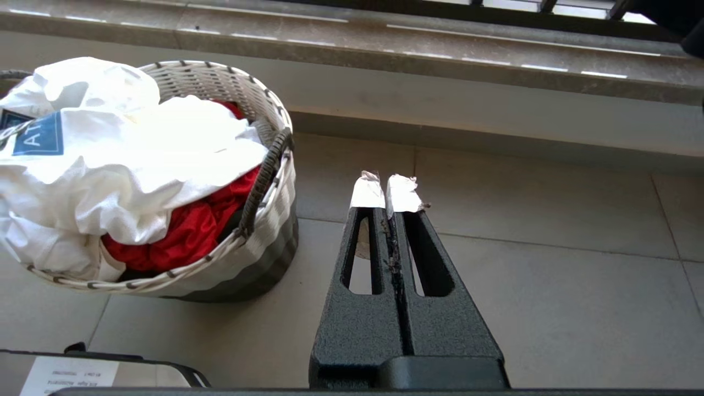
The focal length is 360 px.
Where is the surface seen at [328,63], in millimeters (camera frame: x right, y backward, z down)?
(-53, -699, -261)

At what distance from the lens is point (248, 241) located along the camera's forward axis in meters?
0.441

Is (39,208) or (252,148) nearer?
(39,208)

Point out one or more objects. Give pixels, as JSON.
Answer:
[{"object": "basket", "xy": [275, 219]}]

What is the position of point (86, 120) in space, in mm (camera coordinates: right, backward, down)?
(-299, -394, -85)

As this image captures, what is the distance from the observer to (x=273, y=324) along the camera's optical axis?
0.701m

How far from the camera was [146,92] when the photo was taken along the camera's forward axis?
0.424 metres

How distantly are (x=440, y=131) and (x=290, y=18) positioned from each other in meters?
0.411

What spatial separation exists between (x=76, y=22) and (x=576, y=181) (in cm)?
113.2

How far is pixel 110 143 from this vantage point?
15.00 inches

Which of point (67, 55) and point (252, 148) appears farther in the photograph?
point (67, 55)

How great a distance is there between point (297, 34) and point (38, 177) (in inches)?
19.15

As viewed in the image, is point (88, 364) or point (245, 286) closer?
point (88, 364)

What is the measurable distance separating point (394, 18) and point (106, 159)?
567 mm

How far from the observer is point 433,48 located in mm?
678

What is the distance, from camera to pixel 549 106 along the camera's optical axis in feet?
2.453

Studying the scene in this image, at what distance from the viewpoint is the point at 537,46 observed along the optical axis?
27.22 inches

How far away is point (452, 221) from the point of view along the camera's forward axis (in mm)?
812
